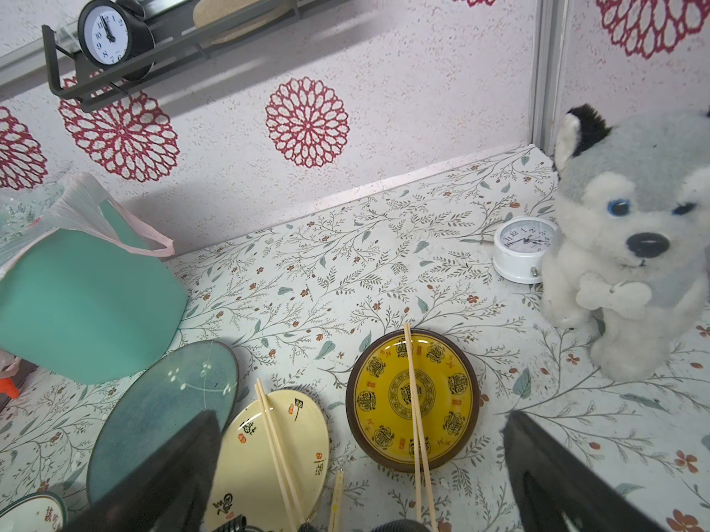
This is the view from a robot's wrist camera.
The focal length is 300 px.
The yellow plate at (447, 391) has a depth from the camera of 34.0 cm.
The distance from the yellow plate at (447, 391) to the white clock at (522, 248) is 20.8 cm.
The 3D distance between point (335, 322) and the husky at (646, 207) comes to 37.5 cm.
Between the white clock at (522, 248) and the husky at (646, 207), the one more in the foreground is the husky.
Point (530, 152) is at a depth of 61.0 cm.
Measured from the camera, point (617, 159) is 21.9 cm away.
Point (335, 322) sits 46.8 cm from the camera.
